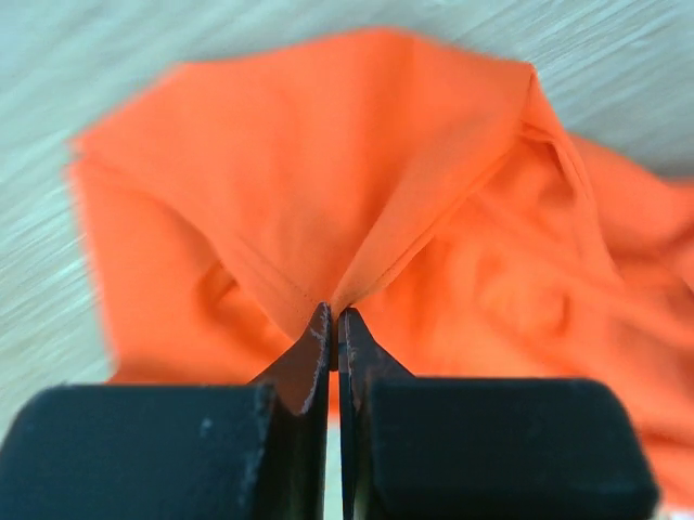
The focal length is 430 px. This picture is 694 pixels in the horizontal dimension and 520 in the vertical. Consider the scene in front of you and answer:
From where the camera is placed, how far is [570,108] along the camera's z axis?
0.704 ft

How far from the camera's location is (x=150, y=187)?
9.42 inches

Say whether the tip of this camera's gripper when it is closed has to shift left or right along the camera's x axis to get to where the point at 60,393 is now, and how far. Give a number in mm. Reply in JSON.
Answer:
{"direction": "left", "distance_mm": 19}

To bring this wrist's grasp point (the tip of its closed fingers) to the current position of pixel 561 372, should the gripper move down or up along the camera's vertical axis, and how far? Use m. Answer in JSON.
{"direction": "down", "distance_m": 0.038}

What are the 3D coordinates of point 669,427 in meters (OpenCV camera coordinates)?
(0.160, 0.082, 0.210)

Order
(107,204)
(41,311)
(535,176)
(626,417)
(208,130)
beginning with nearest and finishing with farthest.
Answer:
1. (626,417)
2. (535,176)
3. (208,130)
4. (107,204)
5. (41,311)

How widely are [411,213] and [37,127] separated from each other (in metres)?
0.249

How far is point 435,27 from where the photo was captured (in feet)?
0.708

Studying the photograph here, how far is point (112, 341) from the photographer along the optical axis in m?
0.268

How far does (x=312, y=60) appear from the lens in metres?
0.214

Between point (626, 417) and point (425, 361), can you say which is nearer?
point (626, 417)

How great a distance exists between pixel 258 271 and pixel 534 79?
0.537 feet

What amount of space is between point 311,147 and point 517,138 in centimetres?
10.2

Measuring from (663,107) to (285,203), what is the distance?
0.638 ft

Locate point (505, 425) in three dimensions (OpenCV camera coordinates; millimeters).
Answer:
(12, 12, 32)

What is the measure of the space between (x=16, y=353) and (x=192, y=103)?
240 millimetres

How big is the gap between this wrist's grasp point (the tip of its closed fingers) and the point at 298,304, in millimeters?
76

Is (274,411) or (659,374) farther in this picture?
(659,374)

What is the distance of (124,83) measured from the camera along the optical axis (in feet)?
0.821

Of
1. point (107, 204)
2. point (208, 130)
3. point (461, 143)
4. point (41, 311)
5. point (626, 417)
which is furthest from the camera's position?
point (41, 311)

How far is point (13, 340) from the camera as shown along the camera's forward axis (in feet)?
1.026

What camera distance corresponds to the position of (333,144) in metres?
0.216

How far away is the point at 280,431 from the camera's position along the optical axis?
0.130 feet

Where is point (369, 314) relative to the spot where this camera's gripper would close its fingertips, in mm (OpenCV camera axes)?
(15, 10, 77)

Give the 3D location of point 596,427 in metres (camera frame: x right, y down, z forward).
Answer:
(0.019, 0.013, 0.032)

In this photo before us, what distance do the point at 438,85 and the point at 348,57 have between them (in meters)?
0.046

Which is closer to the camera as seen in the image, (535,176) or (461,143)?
(461,143)
